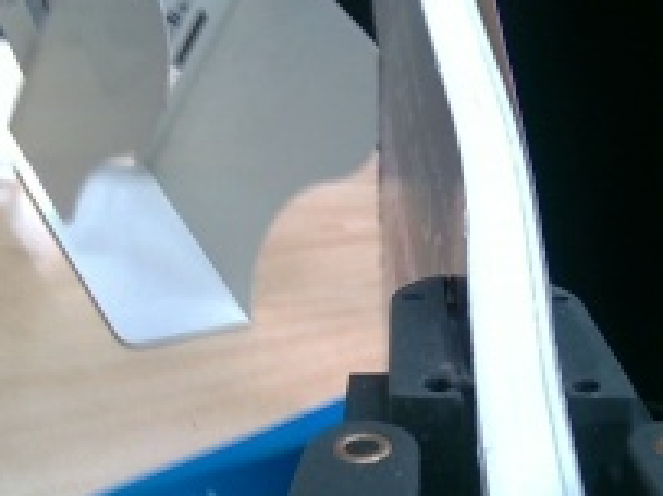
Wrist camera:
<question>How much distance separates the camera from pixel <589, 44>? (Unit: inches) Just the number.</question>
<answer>48.7</answer>
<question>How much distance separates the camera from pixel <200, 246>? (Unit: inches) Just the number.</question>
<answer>17.7</answer>
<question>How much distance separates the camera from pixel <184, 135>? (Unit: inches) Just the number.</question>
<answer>17.9</answer>
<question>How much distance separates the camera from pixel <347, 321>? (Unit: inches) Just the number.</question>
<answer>19.2</answer>
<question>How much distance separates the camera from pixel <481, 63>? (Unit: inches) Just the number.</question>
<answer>4.4</answer>
